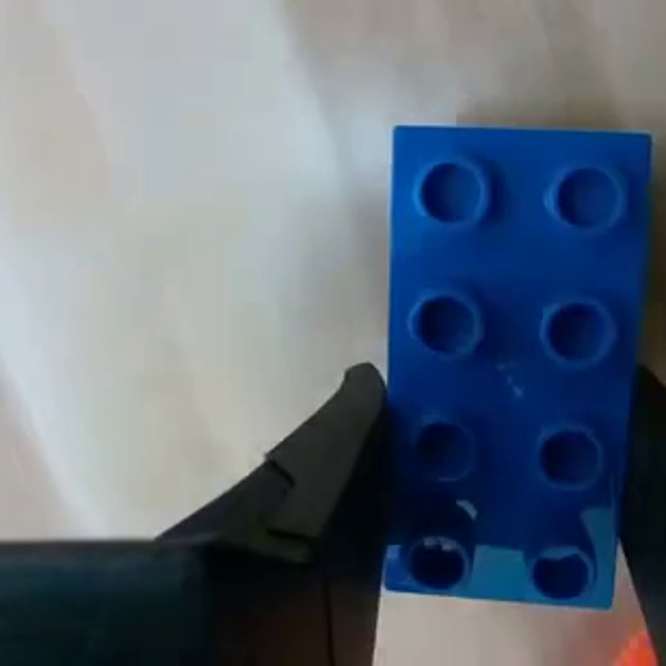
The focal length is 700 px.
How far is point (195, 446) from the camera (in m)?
0.134
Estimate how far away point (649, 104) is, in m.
0.101
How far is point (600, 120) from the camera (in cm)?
10.3
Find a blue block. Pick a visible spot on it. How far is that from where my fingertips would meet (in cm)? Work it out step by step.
Where the fingertips would meet: pixel (493, 405), depth ≈ 11.0 cm
Blue block: pixel (520, 202), depth ≈ 8.0 cm
Forward = object depth - fingertip depth = 8.0 - 11.0 = -3.0 cm
Right of the fingertips ≈ 0.0 cm
Down from the fingertips ≈ -2.8 cm
Straight-line distance = √(forward² + right² + down²) = √((-3.0)² + 0.0² + (-2.8)²) = 4.1 cm
